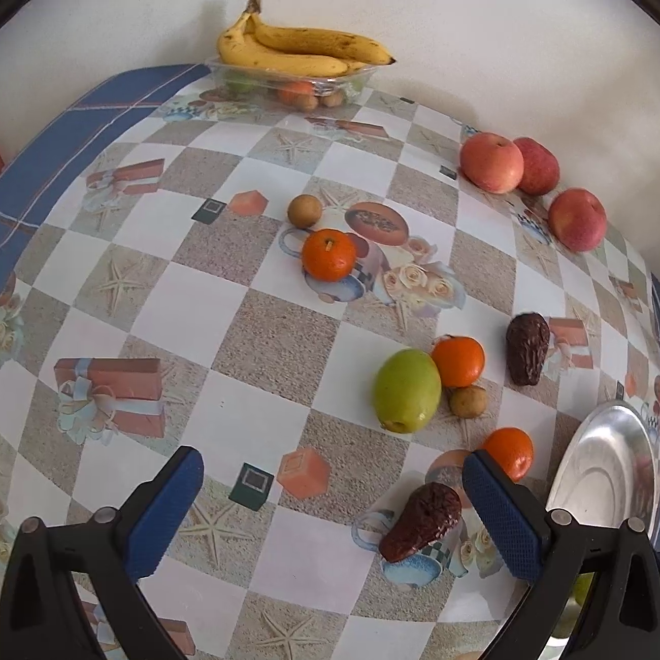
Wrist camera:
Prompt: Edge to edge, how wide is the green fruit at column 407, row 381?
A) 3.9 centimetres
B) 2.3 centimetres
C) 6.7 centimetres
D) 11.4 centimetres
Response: A) 3.9 centimetres

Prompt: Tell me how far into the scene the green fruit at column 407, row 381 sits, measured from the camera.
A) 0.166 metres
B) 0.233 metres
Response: A) 0.166 metres

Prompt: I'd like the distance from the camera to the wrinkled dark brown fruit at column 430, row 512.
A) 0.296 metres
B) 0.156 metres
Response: B) 0.156 metres

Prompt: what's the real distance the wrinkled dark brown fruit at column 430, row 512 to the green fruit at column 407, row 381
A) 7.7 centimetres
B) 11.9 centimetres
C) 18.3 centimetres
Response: A) 7.7 centimetres

